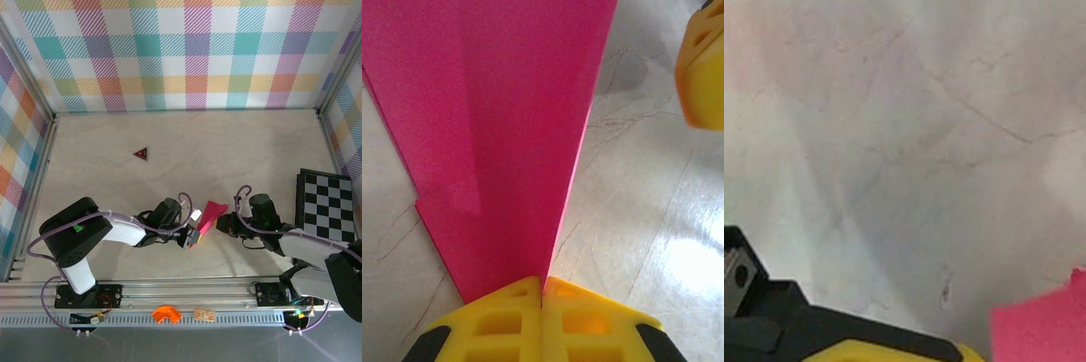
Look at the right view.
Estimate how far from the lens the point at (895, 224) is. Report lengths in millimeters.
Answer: Estimated at 233 millimeters.
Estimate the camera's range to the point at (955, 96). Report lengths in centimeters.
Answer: I'd estimate 20.3 centimeters.
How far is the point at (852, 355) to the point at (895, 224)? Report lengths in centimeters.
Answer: Looks like 7.7 centimeters.
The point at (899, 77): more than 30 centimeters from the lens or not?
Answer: No
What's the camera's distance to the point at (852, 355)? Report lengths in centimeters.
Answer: Its depth is about 16.1 centimeters.
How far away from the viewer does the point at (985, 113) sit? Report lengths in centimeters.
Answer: That's 19.0 centimeters.
